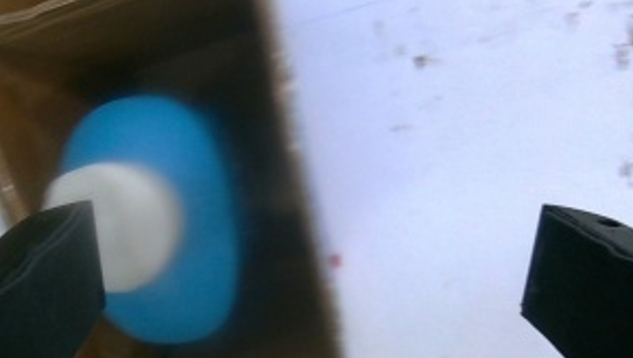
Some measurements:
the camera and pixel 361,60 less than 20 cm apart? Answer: no
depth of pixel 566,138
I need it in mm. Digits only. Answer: 307
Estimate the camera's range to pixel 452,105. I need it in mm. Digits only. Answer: 302
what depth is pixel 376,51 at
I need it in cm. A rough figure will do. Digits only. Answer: 30
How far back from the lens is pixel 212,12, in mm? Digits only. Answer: 207
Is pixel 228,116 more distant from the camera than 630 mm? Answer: no
